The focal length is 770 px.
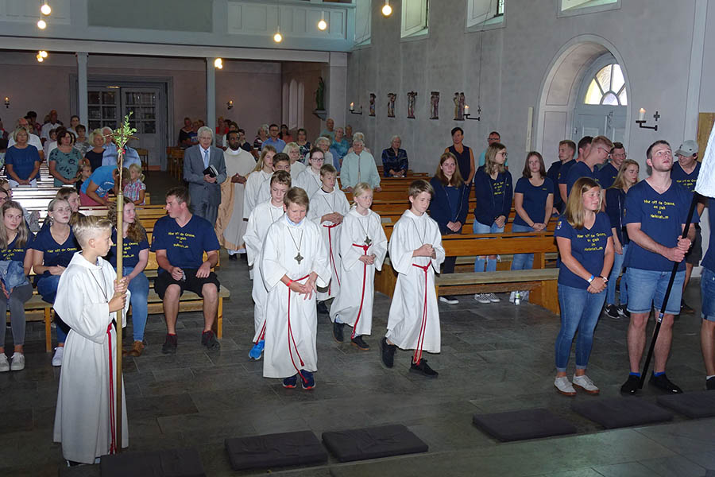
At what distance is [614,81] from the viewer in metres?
12.4

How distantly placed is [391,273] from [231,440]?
196 inches

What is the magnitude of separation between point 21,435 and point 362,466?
2.54 meters

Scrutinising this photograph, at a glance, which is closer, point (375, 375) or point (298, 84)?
point (375, 375)

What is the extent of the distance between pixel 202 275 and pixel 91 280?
280 cm

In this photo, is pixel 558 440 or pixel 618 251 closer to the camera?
pixel 558 440

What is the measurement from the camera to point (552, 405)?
595 cm

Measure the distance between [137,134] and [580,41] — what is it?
670 inches

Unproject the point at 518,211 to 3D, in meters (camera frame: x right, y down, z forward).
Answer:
(1.92, -0.32, 9.19)

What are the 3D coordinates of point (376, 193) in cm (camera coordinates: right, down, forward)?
(32, -75, 1280)

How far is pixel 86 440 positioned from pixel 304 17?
17221 mm

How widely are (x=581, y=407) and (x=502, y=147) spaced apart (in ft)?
12.7

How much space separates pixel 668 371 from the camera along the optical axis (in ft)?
22.5

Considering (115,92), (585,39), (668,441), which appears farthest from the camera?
(115,92)

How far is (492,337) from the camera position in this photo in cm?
787

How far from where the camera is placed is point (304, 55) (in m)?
20.8

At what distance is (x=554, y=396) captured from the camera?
20.2 ft

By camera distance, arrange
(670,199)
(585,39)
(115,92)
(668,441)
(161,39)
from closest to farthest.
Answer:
1. (668,441)
2. (670,199)
3. (585,39)
4. (161,39)
5. (115,92)

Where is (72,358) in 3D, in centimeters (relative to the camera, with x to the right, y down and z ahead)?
(-165, 70, 446)

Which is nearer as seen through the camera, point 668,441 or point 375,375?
point 668,441

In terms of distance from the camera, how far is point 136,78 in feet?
82.0

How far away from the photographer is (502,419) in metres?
5.15

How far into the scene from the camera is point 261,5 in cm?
1975
